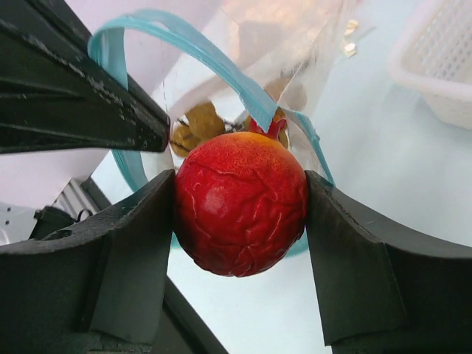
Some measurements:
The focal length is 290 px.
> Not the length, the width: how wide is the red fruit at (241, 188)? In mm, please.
55 millimetres
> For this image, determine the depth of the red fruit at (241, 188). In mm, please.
109 millimetres
